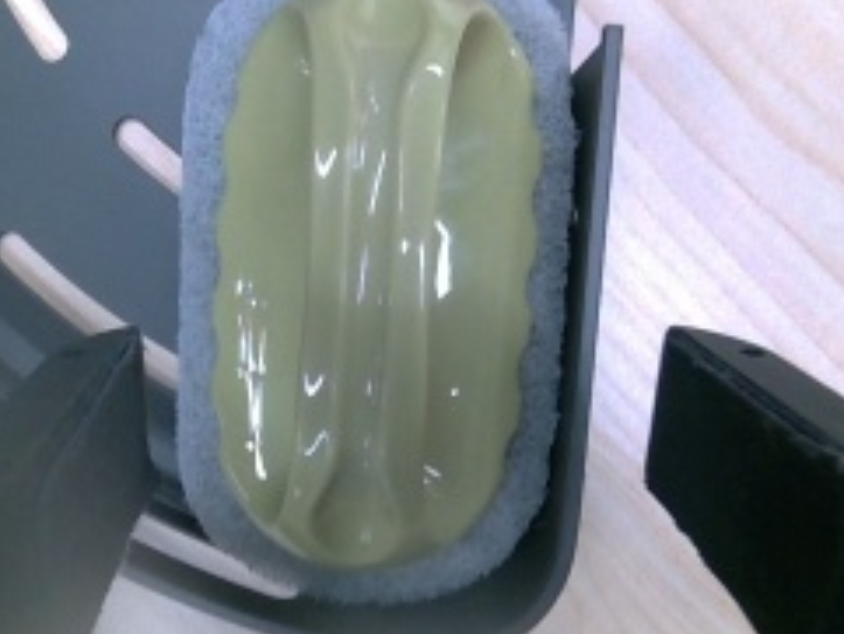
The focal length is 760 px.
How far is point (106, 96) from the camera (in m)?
0.18
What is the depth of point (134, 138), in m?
0.18
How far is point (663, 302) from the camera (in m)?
0.18
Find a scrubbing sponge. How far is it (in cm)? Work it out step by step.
Pixel: (407, 579)
Edges: (184, 265), (562, 274)
Size in the image = √((562 − 184)² + (274 − 265)²) = 378 px
Physical size ≈ 7.7 cm
Distance from the camera = focal length × physical size ÷ size in the image = 760 × 7.7 ÷ 378 = 15.5 cm
